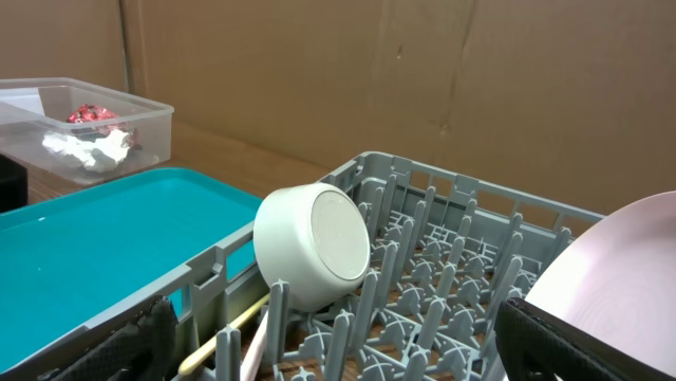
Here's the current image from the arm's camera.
the small white cup seen at (311, 236) ahead of fingertips along the gripper's pointing direction - 158 millimeters
the small white cup seen at (311, 236) left/right of gripper - left
L/R offset from the fingertips to the pale pink plate seen at (604, 287) - right by 213 millimeters
jaw tips to the pale pink plate seen at (604, 287) forward along the tool axis - 143 millimeters
